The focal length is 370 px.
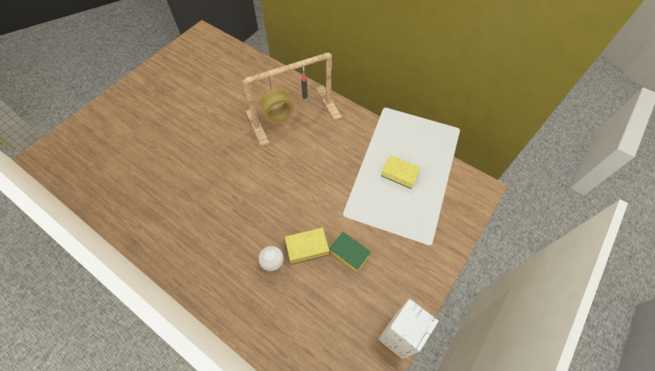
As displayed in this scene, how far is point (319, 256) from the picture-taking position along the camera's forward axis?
1036mm

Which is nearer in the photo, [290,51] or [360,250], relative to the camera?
[360,250]

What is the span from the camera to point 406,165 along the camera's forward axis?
1152 millimetres

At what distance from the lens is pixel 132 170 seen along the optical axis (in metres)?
1.179

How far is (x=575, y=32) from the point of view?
1.066 meters

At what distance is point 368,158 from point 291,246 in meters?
0.392

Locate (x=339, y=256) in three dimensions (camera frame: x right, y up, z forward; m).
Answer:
(0.033, -0.193, 1.014)

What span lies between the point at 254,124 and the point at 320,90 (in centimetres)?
27.4

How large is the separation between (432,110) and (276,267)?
1033mm

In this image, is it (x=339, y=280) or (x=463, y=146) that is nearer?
(x=339, y=280)

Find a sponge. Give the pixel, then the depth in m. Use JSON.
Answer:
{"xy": [307, 246], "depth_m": 1.018}

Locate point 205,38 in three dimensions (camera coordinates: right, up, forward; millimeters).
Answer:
(-489, 587, 1481)

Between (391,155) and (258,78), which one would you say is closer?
(258,78)

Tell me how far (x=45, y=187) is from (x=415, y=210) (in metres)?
1.139

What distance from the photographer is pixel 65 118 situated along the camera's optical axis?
2.392m

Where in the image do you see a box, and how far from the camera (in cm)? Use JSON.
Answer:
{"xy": [408, 330], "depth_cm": 76.6}

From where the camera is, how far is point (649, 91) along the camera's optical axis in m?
1.991

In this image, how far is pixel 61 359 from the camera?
1708 millimetres

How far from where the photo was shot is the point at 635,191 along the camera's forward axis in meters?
2.159
